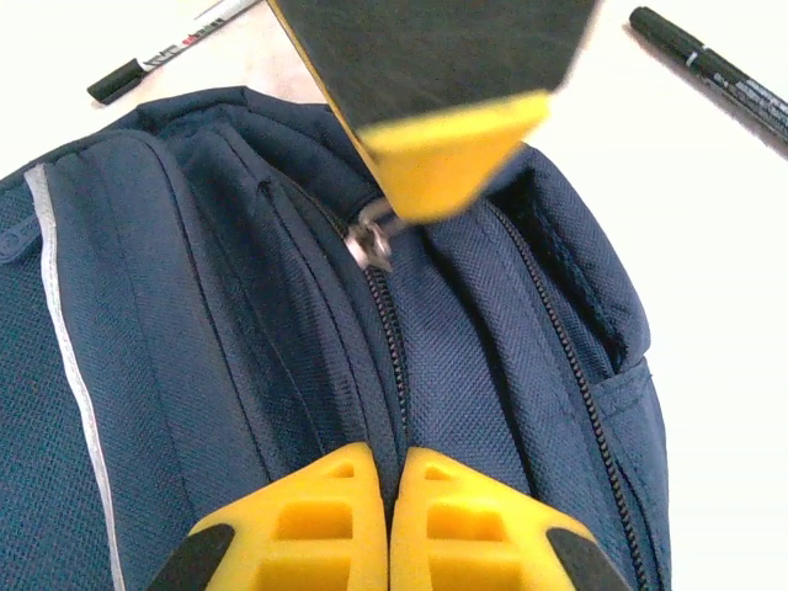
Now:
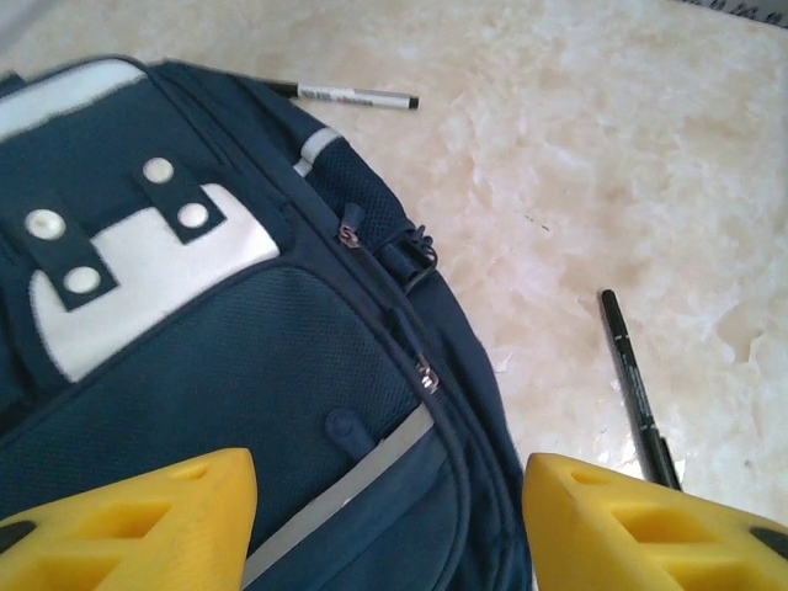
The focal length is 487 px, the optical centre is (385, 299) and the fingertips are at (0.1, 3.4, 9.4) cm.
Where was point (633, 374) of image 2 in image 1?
[749, 92]
